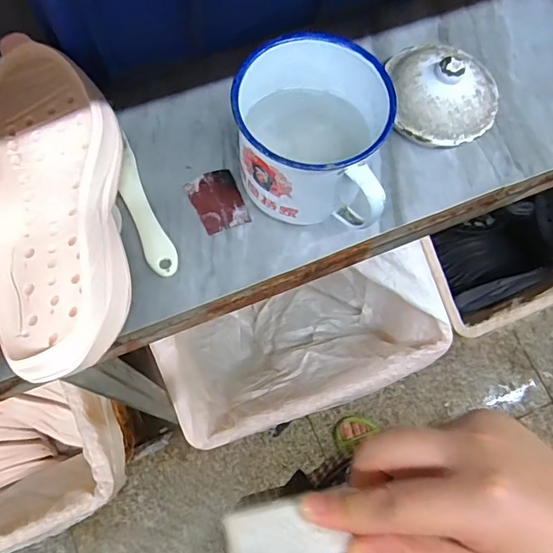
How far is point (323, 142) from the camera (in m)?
0.32
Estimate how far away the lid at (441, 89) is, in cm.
42.1
